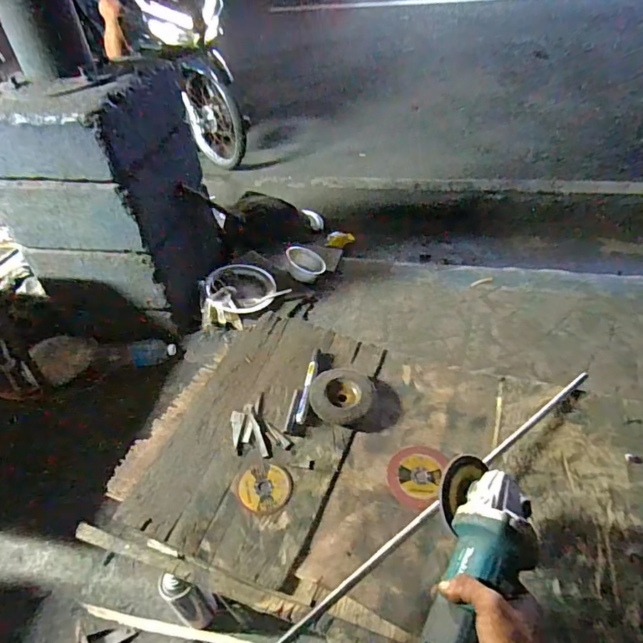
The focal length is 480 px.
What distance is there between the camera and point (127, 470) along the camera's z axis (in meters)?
0.67

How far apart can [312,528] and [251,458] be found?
0.427ft

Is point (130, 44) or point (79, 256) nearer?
point (79, 256)

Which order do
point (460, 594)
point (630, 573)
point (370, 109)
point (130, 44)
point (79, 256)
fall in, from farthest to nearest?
point (370, 109), point (130, 44), point (79, 256), point (630, 573), point (460, 594)

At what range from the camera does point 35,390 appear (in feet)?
4.43

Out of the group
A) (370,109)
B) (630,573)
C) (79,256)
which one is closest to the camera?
(630,573)

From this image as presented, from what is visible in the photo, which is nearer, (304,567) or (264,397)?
(304,567)

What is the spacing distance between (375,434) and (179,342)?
0.85 metres

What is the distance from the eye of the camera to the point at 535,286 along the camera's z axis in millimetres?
1473

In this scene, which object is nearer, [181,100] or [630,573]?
[630,573]

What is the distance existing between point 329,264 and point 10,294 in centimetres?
101.8

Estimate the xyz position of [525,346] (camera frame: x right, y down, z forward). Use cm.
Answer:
(55.4, 6.7, 130.8)

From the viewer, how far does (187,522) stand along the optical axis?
627mm

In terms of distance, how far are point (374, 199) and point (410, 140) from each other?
1.047ft

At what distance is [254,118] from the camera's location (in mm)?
2181

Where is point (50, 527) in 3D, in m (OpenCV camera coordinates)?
(-0.599, 0.456, 1.061)

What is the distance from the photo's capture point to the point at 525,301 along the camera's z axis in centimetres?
143.4

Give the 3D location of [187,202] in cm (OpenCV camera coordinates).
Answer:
(-38.5, -34.4, 138.4)

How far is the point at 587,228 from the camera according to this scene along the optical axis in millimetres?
1891

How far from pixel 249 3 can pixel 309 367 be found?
182.0cm

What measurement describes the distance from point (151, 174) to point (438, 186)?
1320 millimetres

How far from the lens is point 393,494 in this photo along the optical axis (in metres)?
0.67

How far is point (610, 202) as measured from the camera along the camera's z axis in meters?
1.87
